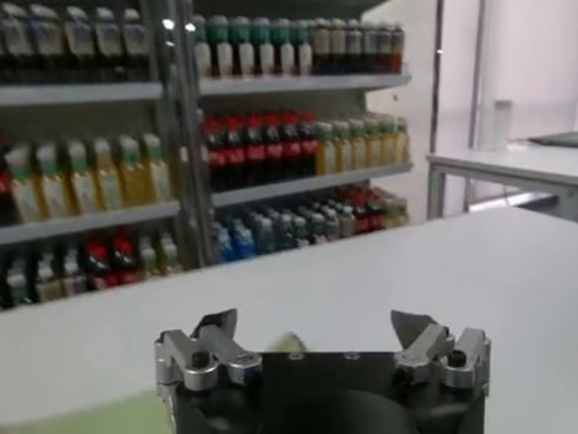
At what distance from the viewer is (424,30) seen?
215.8cm

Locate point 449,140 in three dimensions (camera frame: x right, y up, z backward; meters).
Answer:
(1.023, 0.484, -2.473)

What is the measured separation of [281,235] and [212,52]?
2.144ft

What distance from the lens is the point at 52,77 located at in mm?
1063

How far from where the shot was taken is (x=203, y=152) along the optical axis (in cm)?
115.0

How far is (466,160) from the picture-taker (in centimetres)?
133.0

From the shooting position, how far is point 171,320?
0.450 m

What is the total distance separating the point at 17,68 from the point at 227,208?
785 mm

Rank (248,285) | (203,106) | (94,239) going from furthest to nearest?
(203,106) > (94,239) > (248,285)

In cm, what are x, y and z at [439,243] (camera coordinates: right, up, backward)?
(25.0, -4.4, -64.0)

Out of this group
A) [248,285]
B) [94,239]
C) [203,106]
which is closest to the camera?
[248,285]

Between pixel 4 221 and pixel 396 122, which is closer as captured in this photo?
pixel 4 221

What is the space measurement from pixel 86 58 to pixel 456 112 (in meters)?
2.121

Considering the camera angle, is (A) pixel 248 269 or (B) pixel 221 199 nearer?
(A) pixel 248 269

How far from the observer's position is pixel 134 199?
1192 mm

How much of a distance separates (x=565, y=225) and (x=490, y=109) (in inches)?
84.21

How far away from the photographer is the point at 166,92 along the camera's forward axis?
112.7 centimetres

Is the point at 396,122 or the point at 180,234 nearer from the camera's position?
the point at 180,234

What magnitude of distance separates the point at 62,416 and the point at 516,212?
31.62 inches

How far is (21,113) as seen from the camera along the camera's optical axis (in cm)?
124.3

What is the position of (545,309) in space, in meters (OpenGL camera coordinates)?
(0.299, -0.107, -0.444)

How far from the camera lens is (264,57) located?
1.302m

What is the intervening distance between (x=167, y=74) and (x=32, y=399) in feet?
3.129
